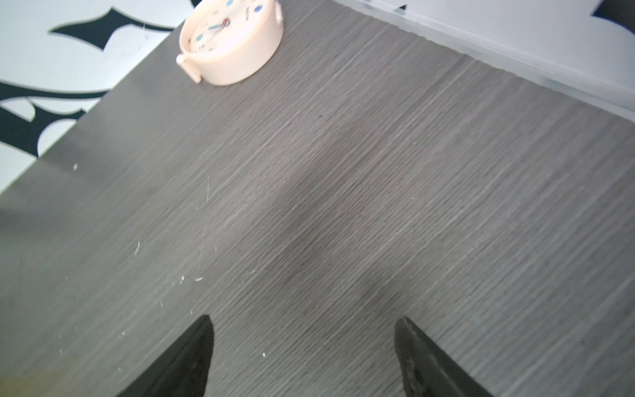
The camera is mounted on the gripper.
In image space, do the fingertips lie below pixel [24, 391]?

no

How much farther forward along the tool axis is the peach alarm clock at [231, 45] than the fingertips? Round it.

21cm

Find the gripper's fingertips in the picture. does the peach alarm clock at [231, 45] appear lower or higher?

higher

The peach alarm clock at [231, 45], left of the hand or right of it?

left

